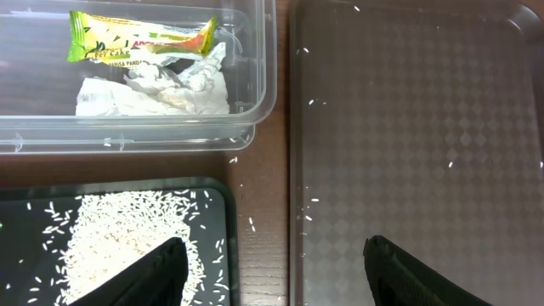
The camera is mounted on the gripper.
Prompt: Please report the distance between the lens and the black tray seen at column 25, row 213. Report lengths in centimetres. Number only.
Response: 23.0

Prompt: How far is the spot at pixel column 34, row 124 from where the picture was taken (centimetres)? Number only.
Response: 14.8

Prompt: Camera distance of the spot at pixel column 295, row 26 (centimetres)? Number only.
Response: 28.7

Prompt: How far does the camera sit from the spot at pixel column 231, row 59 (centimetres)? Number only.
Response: 26.9

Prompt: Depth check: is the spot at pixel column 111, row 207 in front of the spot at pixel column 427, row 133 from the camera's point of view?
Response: Yes

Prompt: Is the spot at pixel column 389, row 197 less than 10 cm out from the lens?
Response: No

